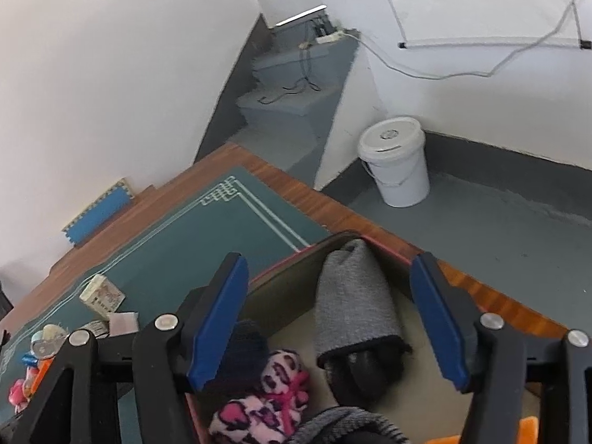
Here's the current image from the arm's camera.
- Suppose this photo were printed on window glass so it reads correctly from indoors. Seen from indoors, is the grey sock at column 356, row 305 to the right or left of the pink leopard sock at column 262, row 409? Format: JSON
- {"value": "right"}
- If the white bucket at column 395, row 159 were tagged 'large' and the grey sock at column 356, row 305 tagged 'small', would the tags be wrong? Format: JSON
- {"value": "no"}
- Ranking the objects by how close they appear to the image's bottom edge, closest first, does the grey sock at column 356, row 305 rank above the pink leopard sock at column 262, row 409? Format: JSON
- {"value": "no"}
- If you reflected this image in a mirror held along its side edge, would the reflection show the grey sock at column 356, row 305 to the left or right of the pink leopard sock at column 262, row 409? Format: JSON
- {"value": "left"}
